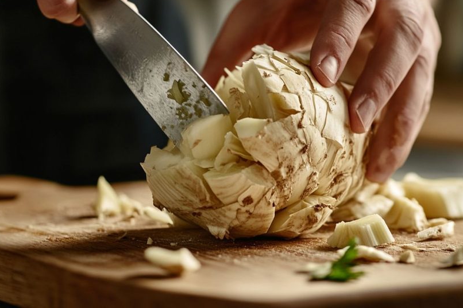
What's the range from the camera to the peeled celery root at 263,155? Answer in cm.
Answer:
The depth is 52.9 centimetres.
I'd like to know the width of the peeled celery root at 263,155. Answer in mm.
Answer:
96 millimetres
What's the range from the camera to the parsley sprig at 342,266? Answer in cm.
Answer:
47.9 centimetres.
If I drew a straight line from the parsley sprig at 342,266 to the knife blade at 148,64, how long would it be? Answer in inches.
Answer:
roughly 7.0 inches
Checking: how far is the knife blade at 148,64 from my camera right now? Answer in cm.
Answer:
About 58.0 centimetres.
